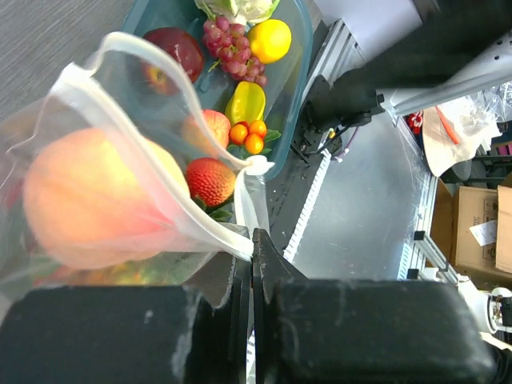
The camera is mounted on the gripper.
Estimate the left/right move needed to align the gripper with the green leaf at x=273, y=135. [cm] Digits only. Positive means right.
2.9

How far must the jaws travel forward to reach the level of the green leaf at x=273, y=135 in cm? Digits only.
27.2

